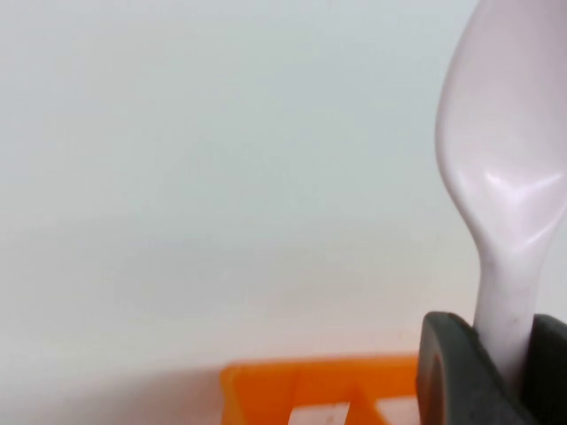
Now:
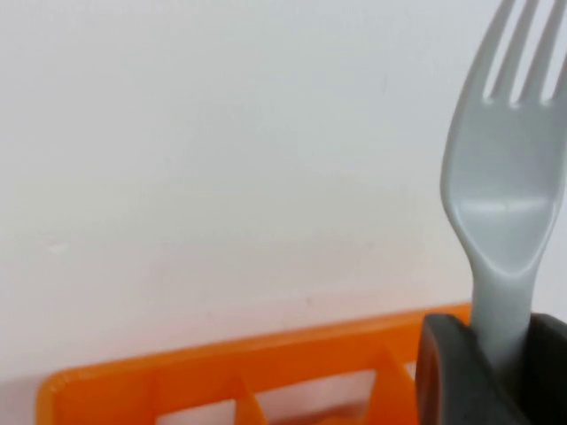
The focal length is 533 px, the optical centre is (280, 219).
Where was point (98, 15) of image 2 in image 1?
[284, 97]
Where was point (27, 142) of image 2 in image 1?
[216, 185]
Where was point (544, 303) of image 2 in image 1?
out of view
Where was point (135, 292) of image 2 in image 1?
[265, 309]
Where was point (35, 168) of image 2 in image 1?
[217, 204]
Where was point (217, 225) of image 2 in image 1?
[336, 261]
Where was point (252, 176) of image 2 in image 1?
[368, 224]
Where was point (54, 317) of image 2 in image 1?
[203, 322]
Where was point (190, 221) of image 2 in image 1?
[317, 256]
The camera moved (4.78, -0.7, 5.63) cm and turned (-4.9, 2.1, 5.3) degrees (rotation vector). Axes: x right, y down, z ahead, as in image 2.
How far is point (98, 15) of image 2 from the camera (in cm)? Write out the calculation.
Same point in image 1: (284, 97)
Lens distortion: small
Corrected for the turn = (284, 97) rotated by (4.9, -2.1, -5.3) degrees = (251, 49)
Disparity in x = 251 - 98 = 153 px
Pixels from centre = 251 - 280 = -29 px
Depth = (focal length * move right - pixels from centre * move ahead) / disparity = (533 * 4.78 - (-29) * 5.63) / 153 = (2547.74 - (-163.27)) / 153 = 2711.01 / 153 = 17.7 cm
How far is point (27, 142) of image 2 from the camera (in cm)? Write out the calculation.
Same point in image 1: (216, 185)
Lens distortion: small
Corrected for the turn = (216, 185) rotated by (4.9, -2.1, -5.3) degrees = (190, 146)
Disparity in x = 190 - 27 = 163 px
Pixels from centre = 190 - 280 = -90 px
Depth = (focal length * move right - pixels from centre * move ahead) / disparity = (533 * 4.78 - (-90) * 5.63) / 163 = (2547.74 - (-506.7)) / 163 = 3054.44 / 163 = 18.7 cm
